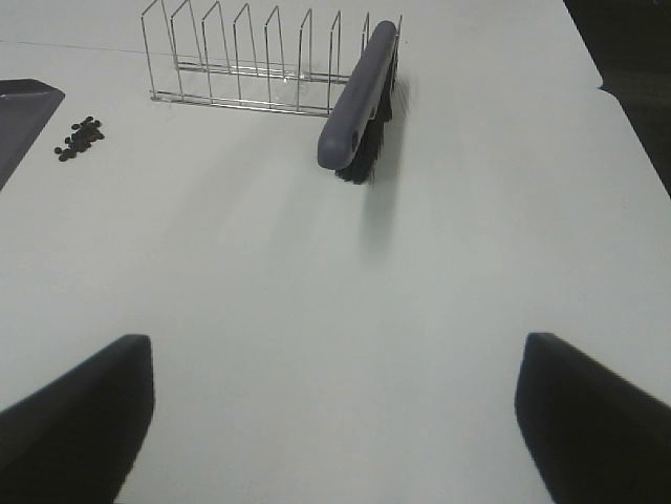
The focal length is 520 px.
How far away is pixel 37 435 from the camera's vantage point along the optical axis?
7.7 cm

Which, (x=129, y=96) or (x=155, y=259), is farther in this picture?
(x=129, y=96)

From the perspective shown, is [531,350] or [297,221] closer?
[531,350]

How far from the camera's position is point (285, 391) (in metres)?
0.395

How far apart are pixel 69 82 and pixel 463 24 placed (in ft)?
1.909

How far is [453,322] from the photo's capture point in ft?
1.452

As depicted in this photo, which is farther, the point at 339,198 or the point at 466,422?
the point at 339,198

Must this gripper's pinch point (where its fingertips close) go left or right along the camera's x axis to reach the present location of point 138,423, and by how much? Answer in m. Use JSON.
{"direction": "left", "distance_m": 0.042}

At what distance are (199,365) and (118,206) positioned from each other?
207mm

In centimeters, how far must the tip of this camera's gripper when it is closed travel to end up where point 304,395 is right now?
28.8

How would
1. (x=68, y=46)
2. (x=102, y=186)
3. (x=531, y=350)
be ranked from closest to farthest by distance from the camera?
(x=531, y=350) → (x=102, y=186) → (x=68, y=46)

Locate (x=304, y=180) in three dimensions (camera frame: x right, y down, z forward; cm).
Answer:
(-3.3, -5.8, 56.4)

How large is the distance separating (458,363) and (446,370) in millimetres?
12

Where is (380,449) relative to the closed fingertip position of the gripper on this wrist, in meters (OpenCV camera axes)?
(0.031, 0.119, 0.247)

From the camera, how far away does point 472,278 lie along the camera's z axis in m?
0.476

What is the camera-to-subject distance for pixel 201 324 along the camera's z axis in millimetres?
433

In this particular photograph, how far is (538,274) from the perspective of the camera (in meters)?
0.482

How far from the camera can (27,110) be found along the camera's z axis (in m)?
0.631

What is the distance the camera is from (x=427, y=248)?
500 millimetres

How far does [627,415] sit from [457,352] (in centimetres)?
35.0

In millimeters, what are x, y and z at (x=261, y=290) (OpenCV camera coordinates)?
(-65, 49, 459)

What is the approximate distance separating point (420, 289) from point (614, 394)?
377mm

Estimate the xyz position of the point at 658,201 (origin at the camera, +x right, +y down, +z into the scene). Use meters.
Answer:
(0.340, -0.034, 0.558)

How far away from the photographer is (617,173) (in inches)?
23.15

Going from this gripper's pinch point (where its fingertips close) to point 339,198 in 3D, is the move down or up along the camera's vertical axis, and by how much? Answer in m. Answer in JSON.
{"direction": "up", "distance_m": 0.068}

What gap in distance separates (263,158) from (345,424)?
31.7 cm

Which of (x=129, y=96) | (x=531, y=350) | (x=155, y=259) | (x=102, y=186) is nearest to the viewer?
(x=531, y=350)
